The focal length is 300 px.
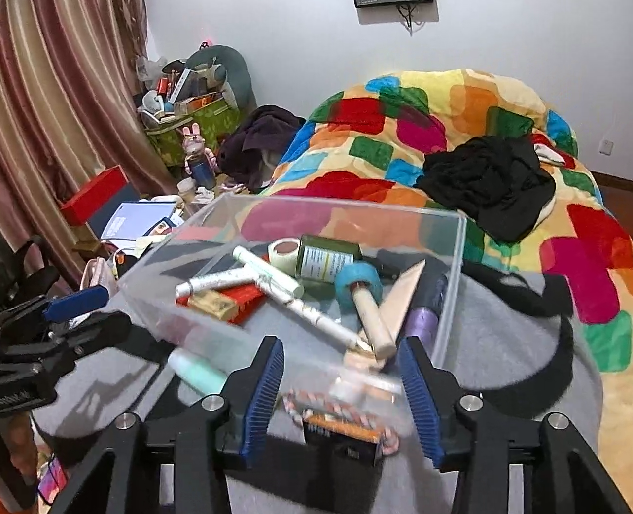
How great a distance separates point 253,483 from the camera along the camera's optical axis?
5.94 inches

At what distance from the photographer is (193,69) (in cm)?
155.2

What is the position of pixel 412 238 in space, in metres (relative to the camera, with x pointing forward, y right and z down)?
(0.254, 0.082, -0.016)

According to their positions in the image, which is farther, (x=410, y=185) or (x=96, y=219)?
(x=96, y=219)

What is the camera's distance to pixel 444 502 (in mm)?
122

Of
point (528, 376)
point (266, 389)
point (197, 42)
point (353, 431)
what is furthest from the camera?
point (197, 42)

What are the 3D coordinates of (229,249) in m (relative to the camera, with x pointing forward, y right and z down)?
(0.346, -0.101, -0.009)

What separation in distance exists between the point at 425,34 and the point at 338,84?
0.583m

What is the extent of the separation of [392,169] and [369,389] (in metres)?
0.628

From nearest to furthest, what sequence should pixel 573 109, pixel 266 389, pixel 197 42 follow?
pixel 266 389 → pixel 573 109 → pixel 197 42

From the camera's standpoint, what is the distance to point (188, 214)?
0.931 m

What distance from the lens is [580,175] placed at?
1.661 ft

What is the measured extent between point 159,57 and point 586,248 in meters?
2.536

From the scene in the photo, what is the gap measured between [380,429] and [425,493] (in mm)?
53

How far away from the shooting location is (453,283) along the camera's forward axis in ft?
0.547

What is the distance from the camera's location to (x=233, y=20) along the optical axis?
4.614 ft

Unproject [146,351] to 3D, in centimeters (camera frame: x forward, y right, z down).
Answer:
(25.8, -17.1, 9.1)

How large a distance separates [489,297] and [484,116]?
670 millimetres

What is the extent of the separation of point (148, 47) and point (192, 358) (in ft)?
7.859

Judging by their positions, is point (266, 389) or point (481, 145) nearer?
point (266, 389)

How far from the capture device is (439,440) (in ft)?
0.203

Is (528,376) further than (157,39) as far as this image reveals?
No

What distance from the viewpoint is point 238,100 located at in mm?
1630
